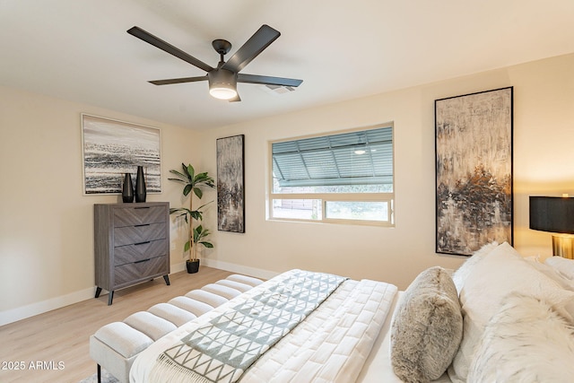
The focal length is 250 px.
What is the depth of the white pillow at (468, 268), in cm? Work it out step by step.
Endpoints: (496, 241), (456, 291)
Physical size ~ 38.4 cm
Size in pixels = sqrt((496 - 456)**2 + (291 - 241)**2) = 64 px
Distance from the camera = focal length * physical size / size in pixels = 250 * 38.4 / 64 = 150.0 cm
